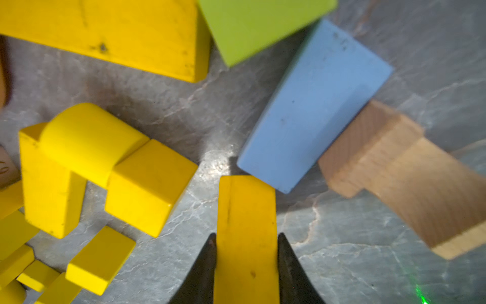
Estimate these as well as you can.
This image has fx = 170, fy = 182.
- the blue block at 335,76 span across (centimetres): 2.9
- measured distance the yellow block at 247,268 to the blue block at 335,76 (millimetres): 84
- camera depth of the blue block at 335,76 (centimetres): 5.8
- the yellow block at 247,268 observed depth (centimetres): 8.0
